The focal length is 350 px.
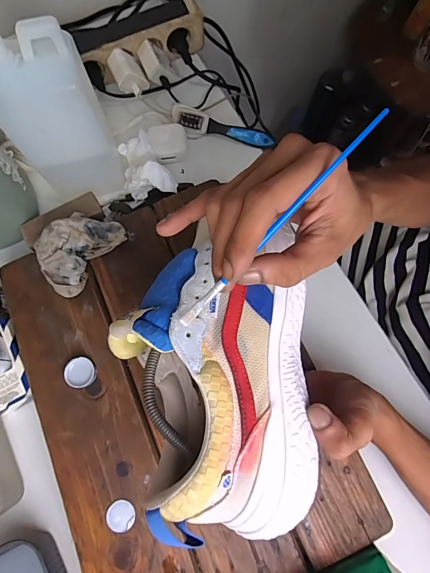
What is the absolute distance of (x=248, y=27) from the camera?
835 millimetres

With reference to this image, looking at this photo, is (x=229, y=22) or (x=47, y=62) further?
(x=229, y=22)

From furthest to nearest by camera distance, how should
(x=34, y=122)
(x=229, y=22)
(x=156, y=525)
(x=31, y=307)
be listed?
1. (x=229, y=22)
2. (x=31, y=307)
3. (x=34, y=122)
4. (x=156, y=525)

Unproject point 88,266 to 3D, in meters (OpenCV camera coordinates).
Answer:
(-0.146, -0.023, 0.399)

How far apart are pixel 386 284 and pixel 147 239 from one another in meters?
0.32

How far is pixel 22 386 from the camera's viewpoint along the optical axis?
14.79 inches

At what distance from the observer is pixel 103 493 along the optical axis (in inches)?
13.31

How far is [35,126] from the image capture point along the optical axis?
340 mm

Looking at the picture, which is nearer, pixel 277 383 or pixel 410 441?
pixel 277 383

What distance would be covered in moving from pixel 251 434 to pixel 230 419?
2.0cm

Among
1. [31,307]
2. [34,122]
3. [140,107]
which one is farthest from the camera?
[140,107]

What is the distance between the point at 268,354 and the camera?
258 millimetres

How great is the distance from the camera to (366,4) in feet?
2.61

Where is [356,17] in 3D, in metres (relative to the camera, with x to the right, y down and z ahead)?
(0.333, -0.632, 0.814)

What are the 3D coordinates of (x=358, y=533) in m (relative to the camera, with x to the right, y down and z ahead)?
(0.137, 0.235, 0.330)

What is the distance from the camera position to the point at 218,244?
0.21 metres

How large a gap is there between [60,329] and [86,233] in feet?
0.36

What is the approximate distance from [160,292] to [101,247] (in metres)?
0.17

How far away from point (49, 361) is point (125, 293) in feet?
0.35

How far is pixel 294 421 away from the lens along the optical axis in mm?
244

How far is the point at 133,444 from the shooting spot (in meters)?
0.35

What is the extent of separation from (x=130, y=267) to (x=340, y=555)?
35.5 cm
